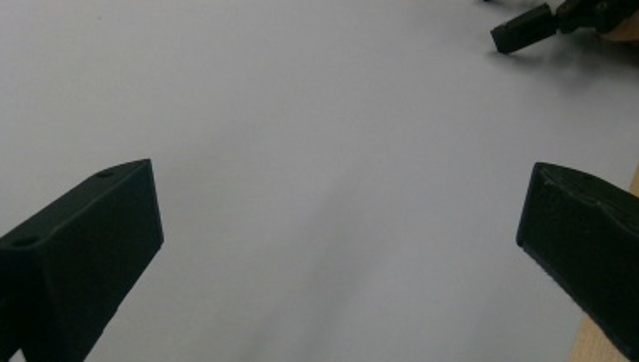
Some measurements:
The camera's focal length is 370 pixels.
For my depth test, please say which of the spot at <325, 268> and the spot at <592, 7> is the farther object. Answer in a sentence.
Answer:
Of the spot at <325, 268> and the spot at <592, 7>, the more remote from the camera is the spot at <592, 7>.
For my depth test, please say which of the spot at <457, 109> and the spot at <572, 51> is the farther object. Answer in a sentence.
Answer:
Of the spot at <457, 109> and the spot at <572, 51>, the more remote from the camera is the spot at <572, 51>.
For my depth test, please say which of the spot at <565, 126> and the spot at <330, 345> is the farther object. Answer in a sentence.
Answer:
Of the spot at <565, 126> and the spot at <330, 345>, the more remote from the camera is the spot at <565, 126>.
I want to know how far the spot at <313, 170> is from the camera. Answer in a sentence.
Answer:
The spot at <313, 170> has a depth from the camera of 8.7 in.
Between the spot at <572, 51> and the spot at <592, 7>, what's the distance? Answer in a sentence.
Answer:
The vector from the spot at <572, 51> to the spot at <592, 7> has a length of 2.4 in.
how far between the spot at <313, 170> and the spot at <565, 126>
Answer in a sentence.
Answer:
distance from the spot at <313, 170> to the spot at <565, 126> is roughly 7.4 in
